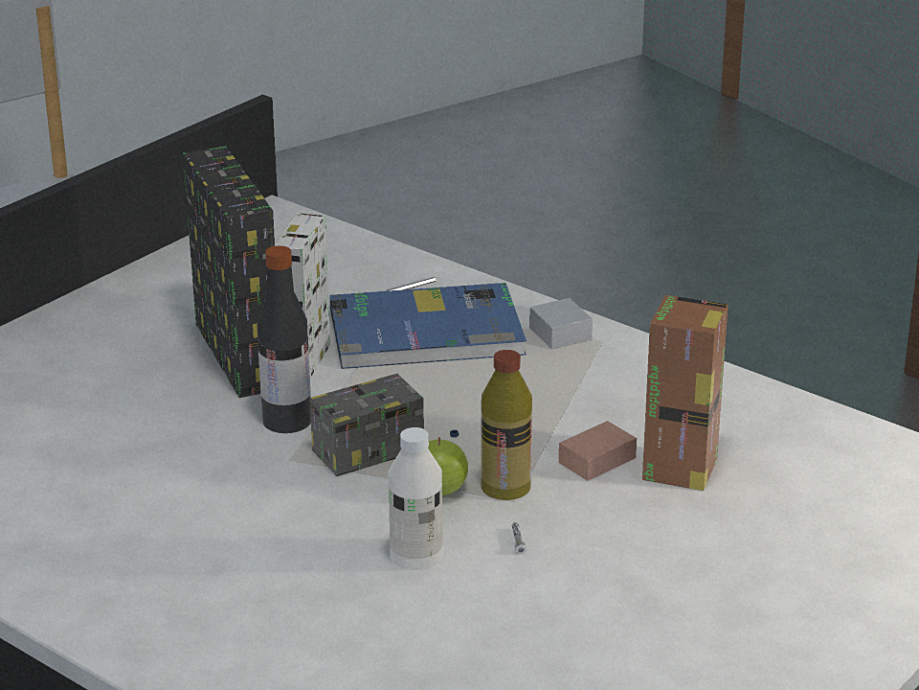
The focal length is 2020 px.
From where the picture was taken, the bottle @ (283,349) is about 2.39 m away.
The point at (732,120) lies at roughly 5.52 m from the camera.
The camera sees the box @ (228,261) at a depth of 2.43 m.
The book @ (425,325) lies at a distance from the bottle @ (283,349) of about 0.30 m.
